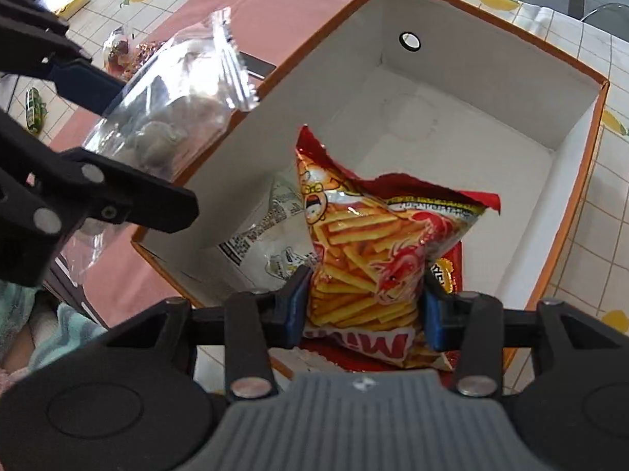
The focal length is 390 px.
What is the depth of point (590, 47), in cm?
43.4
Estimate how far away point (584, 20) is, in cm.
107.9
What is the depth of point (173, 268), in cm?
23.1
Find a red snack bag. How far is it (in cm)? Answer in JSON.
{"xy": [377, 232], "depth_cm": 11.0}
